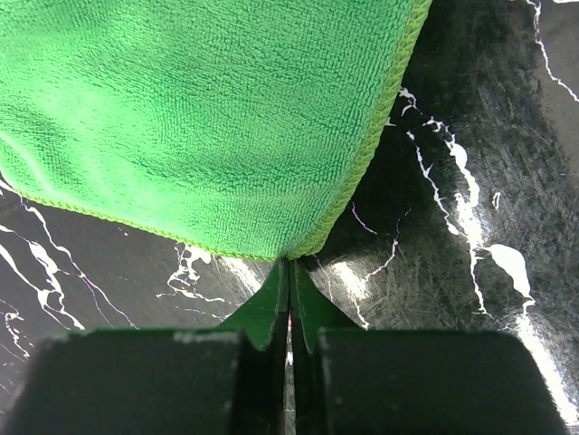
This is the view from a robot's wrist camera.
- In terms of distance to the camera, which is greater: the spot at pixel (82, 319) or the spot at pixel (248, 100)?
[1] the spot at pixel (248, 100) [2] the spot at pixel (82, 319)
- [2]
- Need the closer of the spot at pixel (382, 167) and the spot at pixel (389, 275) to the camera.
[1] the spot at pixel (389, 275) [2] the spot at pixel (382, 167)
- [2]
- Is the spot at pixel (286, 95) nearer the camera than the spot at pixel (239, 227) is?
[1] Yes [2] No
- [1]
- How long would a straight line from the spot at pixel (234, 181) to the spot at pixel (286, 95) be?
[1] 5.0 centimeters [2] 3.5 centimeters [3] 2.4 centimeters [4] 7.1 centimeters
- [2]
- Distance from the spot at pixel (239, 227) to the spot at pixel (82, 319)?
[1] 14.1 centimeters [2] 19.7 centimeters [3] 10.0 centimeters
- [1]
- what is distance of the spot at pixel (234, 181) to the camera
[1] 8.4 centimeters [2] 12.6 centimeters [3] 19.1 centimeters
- [2]
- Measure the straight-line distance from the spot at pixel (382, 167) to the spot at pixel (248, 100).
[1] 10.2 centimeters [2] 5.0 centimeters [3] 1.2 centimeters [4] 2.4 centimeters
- [2]
